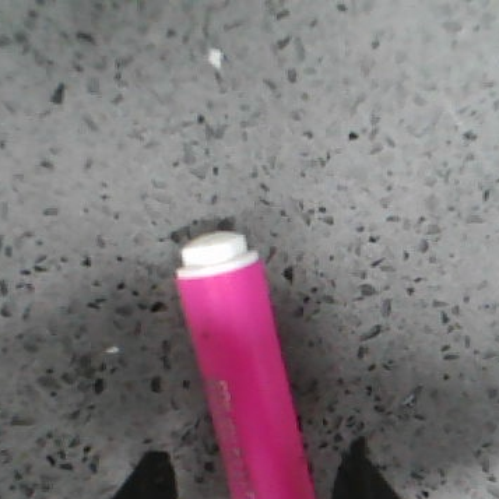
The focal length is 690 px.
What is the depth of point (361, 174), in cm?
13.5
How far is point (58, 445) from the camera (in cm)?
13.0
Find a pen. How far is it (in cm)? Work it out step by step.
Position in the image: (238, 406)
Edge pixels: (223, 463), (302, 446)
Size in pixels = √((302 − 223)² + (463 − 446)²) = 81 px
True size ≈ 1.5 cm
Distance = focal length × true size / size in pixels = 690 × 1.5 / 81 = 12.8 cm
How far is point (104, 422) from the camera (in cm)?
13.1
